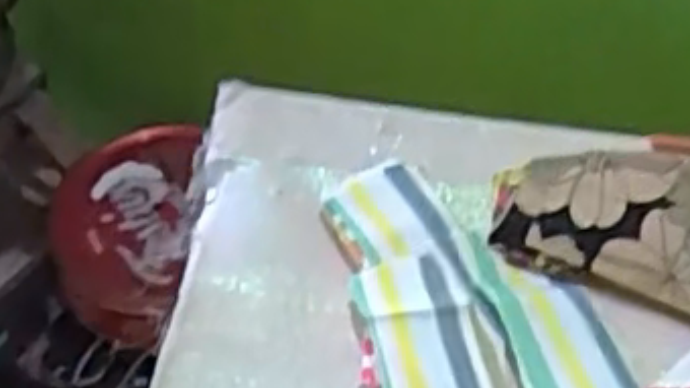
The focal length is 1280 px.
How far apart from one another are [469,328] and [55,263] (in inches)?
34.83

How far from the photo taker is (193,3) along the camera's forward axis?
1518mm

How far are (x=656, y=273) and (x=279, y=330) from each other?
7.28 inches

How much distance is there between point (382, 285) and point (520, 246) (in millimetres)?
80

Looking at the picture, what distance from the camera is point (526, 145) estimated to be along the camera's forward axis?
68.0cm

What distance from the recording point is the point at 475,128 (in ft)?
2.273

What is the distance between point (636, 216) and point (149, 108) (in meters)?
1.129

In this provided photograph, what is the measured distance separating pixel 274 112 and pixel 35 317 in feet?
2.798

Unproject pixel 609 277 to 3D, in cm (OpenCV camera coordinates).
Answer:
(13.0, 4.1, 63.2)

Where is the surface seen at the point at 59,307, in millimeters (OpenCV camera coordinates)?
(-325, 129, 1447)

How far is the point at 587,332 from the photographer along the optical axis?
0.625 meters

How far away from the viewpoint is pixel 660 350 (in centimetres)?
61.2

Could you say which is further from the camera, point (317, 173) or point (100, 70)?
point (100, 70)

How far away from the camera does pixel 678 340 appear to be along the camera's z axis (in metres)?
0.614

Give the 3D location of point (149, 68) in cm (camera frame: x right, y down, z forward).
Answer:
(-25.0, -16.0, 162.3)

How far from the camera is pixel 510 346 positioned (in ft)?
1.983

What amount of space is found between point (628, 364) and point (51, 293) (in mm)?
937

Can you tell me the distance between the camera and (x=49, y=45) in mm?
1600

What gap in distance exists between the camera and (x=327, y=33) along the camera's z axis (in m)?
1.537
